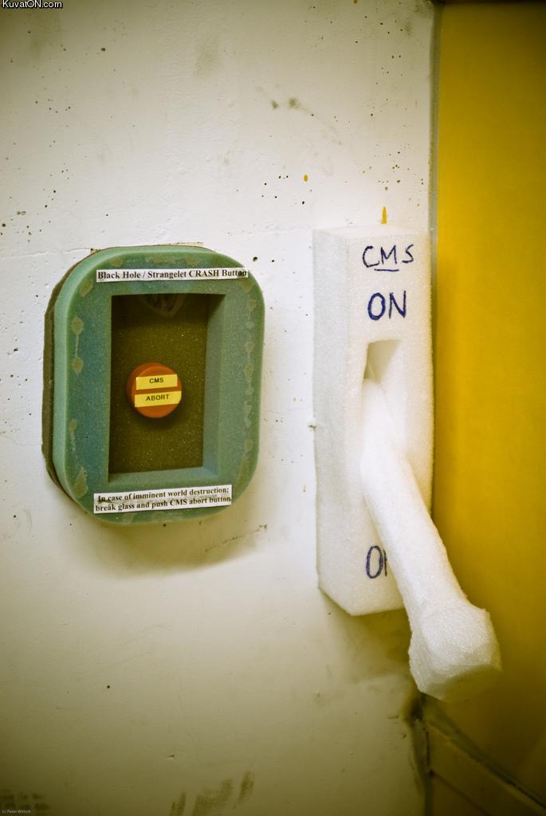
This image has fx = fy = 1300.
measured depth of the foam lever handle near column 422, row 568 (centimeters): 121.5
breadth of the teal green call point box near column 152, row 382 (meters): 0.200
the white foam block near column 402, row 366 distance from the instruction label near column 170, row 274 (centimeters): 25.5
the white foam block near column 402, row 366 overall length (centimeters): 38.0
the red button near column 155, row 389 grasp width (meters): 0.053
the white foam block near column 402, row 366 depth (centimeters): 127.4
